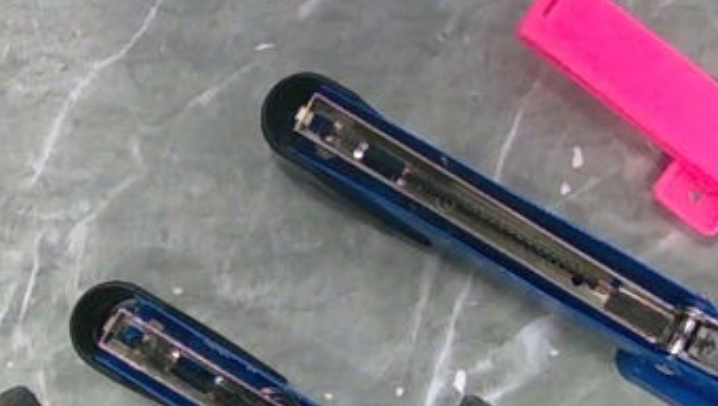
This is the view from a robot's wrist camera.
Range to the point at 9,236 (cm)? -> Around 28.5 cm.
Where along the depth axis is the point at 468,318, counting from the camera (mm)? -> Around 297 mm.
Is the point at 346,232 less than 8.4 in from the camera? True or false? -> false
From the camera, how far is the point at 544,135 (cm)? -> The depth is 30.8 cm.
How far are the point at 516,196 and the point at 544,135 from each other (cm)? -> Somewhere around 3.9 cm.
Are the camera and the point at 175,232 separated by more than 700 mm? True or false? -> false
